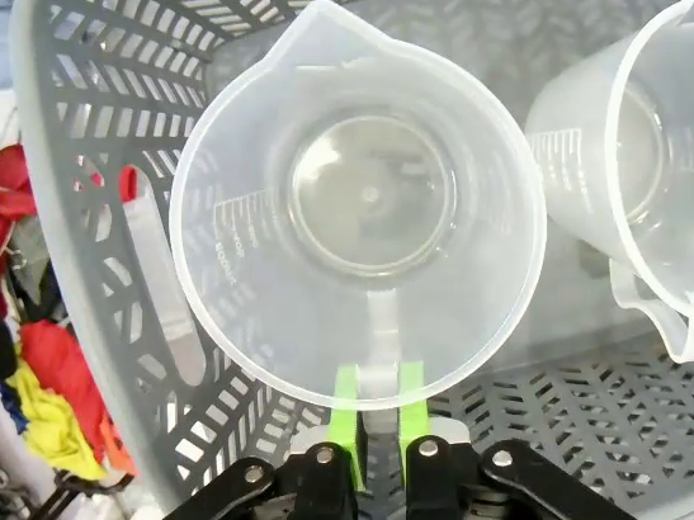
Distance of pixel 48,121 from the lens (mm)? Format: JSON
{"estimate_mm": 112}
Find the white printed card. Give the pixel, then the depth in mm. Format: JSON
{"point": null, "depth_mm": null}
Tell me if pixel 33,410 is beyond 2000mm from the camera. Format: JSON
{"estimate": false}
So how far away from us is the grey basket near 98,124 in this picture (mm)? Format: JSON
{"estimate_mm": 136}
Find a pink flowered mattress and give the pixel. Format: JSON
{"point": null}
